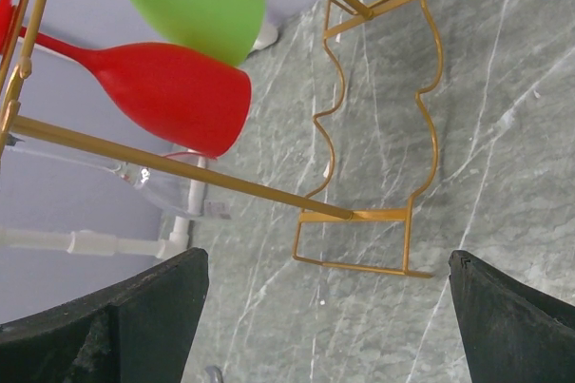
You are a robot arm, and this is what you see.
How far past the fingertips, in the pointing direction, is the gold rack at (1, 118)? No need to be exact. Roughly 0.07 metres.
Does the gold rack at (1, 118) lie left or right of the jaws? Left, as far as I can tell.
